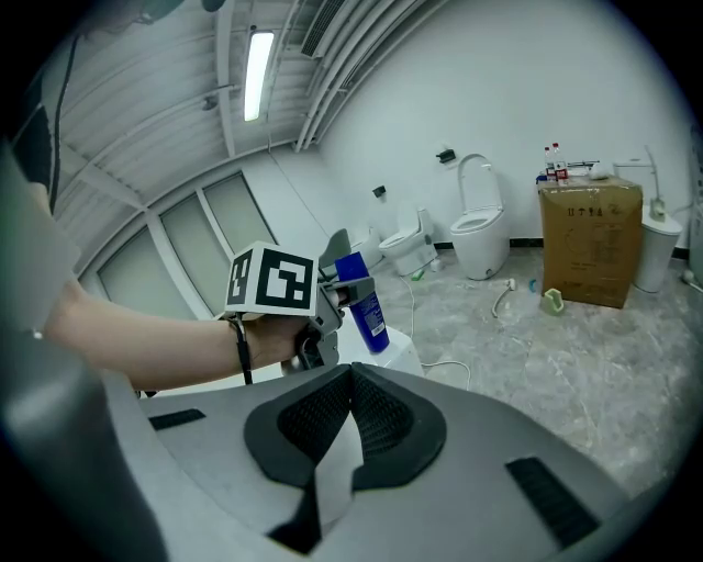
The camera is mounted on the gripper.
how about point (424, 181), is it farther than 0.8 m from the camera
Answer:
Yes
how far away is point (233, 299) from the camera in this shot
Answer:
0.13 m
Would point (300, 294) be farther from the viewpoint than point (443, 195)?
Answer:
No
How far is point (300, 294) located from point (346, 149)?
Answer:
3.05 m
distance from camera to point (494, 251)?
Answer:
1.04 m
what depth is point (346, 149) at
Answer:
2.29 m
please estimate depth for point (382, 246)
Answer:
1.80 m
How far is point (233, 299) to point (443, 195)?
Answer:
2.15 m
